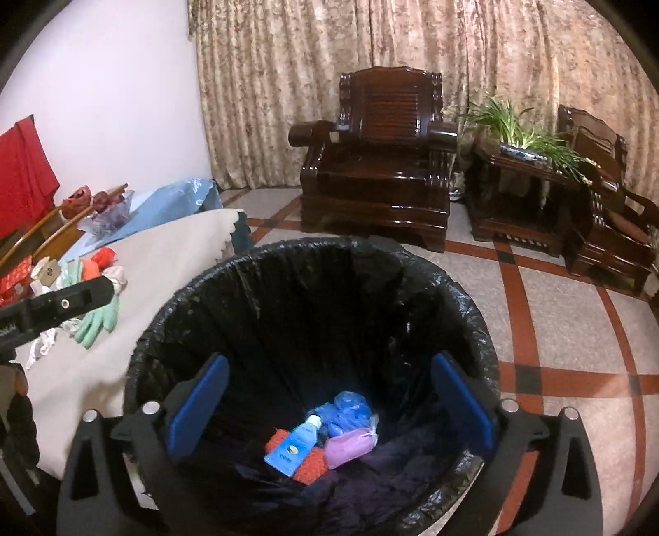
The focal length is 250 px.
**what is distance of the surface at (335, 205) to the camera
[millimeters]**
I'd estimate 1284mm.

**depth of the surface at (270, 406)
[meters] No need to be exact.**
That's 0.37m.

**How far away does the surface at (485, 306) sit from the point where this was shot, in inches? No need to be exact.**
The depth is 35in.

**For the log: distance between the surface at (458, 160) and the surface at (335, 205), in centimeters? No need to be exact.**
My estimate is 101cm.

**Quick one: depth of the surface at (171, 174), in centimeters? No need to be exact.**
Maybe 190cm.

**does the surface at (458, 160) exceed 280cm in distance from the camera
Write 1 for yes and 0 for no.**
0

